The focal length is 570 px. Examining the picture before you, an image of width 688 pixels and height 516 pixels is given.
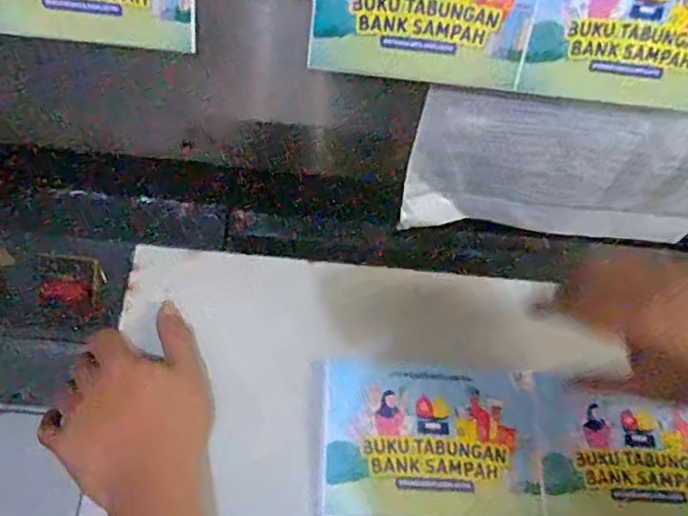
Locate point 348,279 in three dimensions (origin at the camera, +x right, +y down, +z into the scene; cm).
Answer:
(0.2, 1.8, 46.1)

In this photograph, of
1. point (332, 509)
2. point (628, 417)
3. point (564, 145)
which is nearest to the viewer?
point (332, 509)

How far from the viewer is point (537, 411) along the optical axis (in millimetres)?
420

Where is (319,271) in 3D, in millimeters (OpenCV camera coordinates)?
(-21, 12, 455)

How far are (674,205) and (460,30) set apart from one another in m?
0.284

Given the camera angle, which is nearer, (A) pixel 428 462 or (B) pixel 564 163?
(A) pixel 428 462

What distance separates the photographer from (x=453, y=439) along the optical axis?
40.2 centimetres

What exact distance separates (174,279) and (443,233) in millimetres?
279

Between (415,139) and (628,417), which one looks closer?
(628,417)

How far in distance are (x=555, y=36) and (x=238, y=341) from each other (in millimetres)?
317

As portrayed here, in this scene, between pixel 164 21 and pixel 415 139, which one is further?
pixel 415 139

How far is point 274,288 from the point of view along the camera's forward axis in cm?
44.3

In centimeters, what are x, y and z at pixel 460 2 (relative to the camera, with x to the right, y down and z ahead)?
(7.9, -17.5, 40.1)

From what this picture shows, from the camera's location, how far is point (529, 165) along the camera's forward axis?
504 millimetres

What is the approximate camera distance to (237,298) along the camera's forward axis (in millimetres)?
437

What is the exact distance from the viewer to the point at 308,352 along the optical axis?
42.3cm

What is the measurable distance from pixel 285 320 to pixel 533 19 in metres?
0.279

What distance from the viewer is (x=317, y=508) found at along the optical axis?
0.376m

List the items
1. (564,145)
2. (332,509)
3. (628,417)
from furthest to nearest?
1. (564,145)
2. (628,417)
3. (332,509)

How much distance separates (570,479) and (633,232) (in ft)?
0.936

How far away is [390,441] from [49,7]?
0.384m

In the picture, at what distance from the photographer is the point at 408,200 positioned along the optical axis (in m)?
0.536

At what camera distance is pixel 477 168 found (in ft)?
1.669
